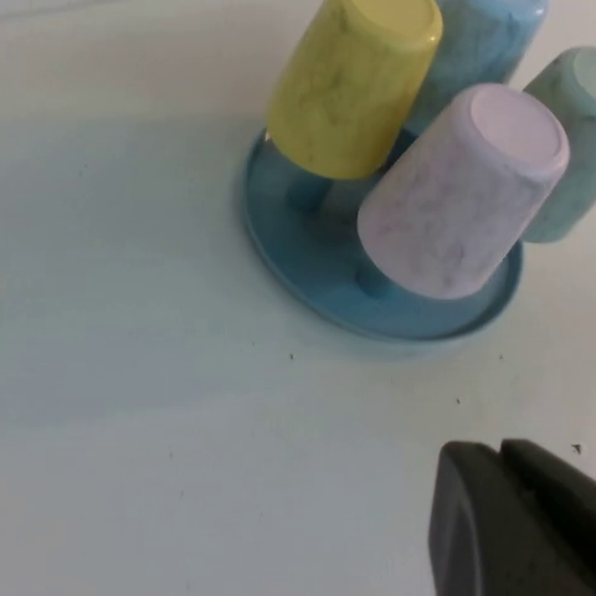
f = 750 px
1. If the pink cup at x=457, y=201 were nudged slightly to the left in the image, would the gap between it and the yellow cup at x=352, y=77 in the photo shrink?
yes
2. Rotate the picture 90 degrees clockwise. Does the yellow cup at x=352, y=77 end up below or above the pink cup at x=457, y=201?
above
